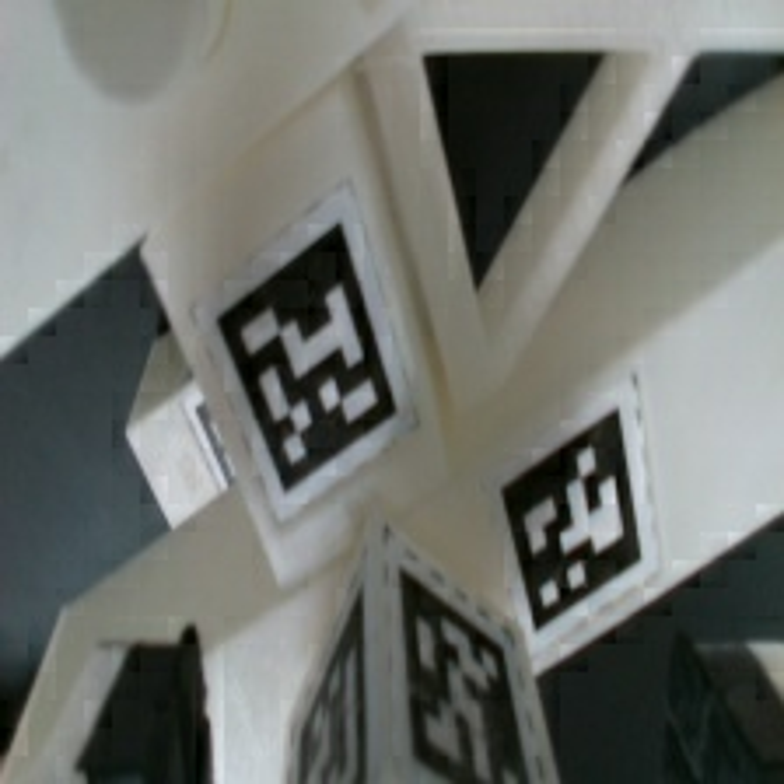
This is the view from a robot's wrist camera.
The black-and-white square tag at (x=302, y=341) has a width of one inch.
